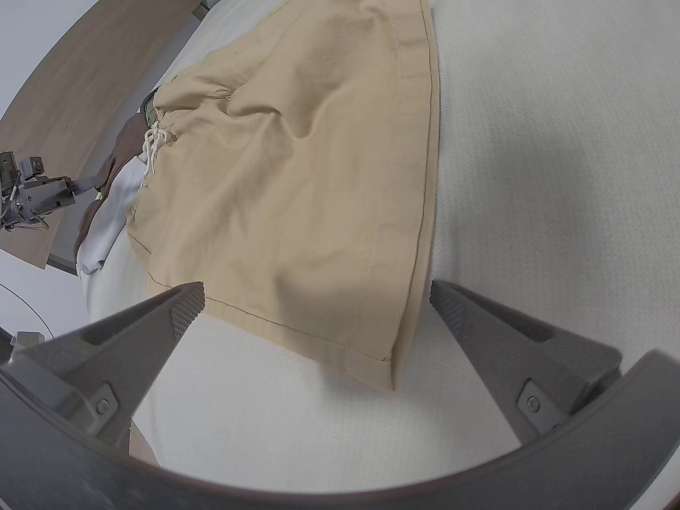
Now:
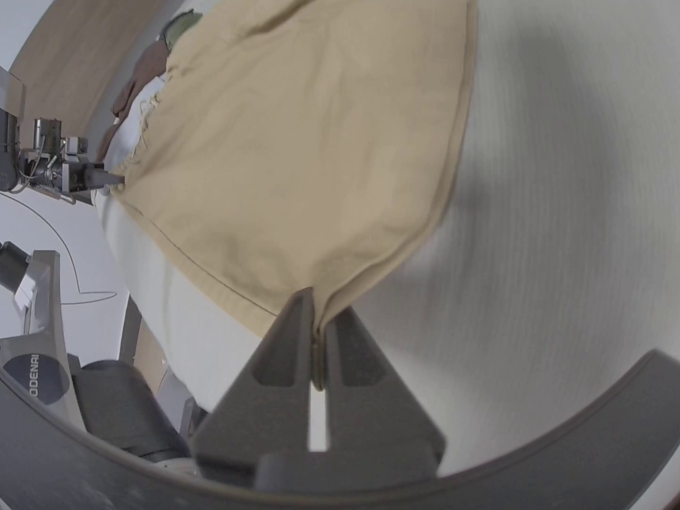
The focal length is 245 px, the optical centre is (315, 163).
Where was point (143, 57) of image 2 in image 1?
[124, 131]
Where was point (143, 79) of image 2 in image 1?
[123, 157]
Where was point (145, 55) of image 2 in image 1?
[125, 128]
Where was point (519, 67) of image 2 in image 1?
[536, 202]
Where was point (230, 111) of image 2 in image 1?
[202, 229]
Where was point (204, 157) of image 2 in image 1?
[177, 280]
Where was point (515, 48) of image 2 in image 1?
[530, 174]
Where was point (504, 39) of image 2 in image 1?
[516, 161]
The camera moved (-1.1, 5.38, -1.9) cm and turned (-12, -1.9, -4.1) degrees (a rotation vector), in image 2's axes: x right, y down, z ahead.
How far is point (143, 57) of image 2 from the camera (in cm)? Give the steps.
Match in image 1: (124, 131)
Lens distortion: too large to triangulate
Depth by eye ≈ 55.1 cm
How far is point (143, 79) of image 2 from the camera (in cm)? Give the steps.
Match in image 1: (123, 157)
Lens distortion: too large to triangulate
Depth by eye ≈ 45.9 cm
